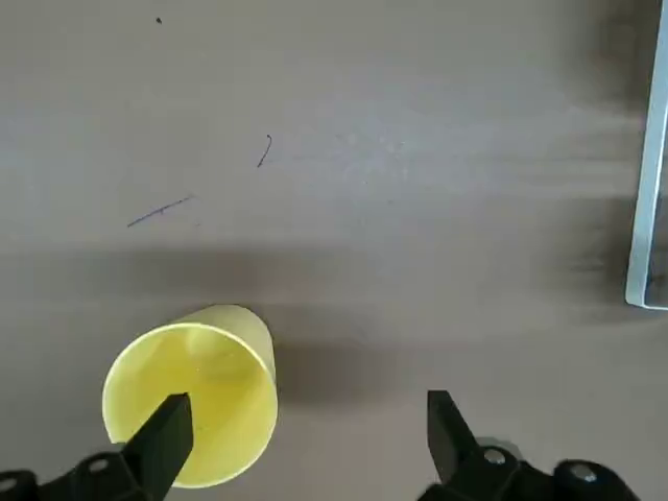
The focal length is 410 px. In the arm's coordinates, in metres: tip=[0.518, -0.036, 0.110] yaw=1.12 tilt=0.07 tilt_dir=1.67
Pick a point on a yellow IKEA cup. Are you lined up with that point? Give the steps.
Yellow IKEA cup: pixel (214, 354)
Going straight down, the gripper lands at: (313, 324)
Offset right in the image ≈ -0.062 m
Offset up in the image ≈ -0.018 m
Image right, in the arm's axes = (cos(yaw), sin(yaw)) = (cos(1.12), sin(1.12)) = (0.436, 0.900)
Image up, in the arm's axes = (-sin(yaw), cos(yaw)) = (-0.900, 0.436)
Move = offset right × image right + offset up × image up = -0.062 × (0.436, 0.900) + (-0.018) × (-0.900, 0.436) = (-0.011, -0.064) m
Target = tip + move = (0.518, -0.036) + (-0.011, -0.064) = (0.507, -0.100) m
Length of the move = √((-0.011)² + (-0.064)²) = 0.065 m
Lined up (within 0.02 m)? 0.065 ≥ 0.02, so no
